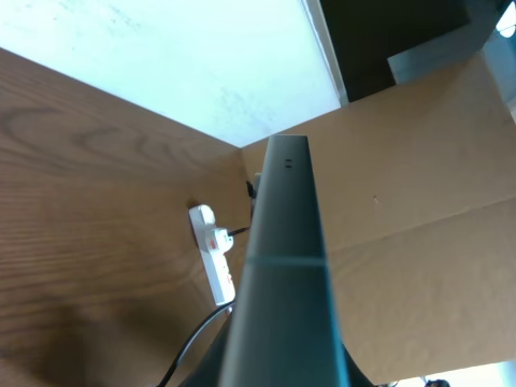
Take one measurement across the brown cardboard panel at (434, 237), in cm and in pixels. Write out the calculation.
Physical span ~ 79.6 cm
Endpoints: (378, 93), (483, 363)
Span in the image = sqrt((483 - 378)**2 + (363 - 93)**2) = 290 px
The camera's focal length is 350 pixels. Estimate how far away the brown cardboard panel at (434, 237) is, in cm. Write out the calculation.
Distance = focal length * physical span / span in the image = 350 * 79.6 / 290 = 96.1 cm
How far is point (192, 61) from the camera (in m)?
0.593
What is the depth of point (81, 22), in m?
0.429
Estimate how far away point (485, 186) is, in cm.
93.7
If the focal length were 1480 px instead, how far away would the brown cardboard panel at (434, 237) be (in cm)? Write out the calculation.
Distance = focal length * physical span / span in the image = 1480 * 79.6 / 290 = 406.2 cm
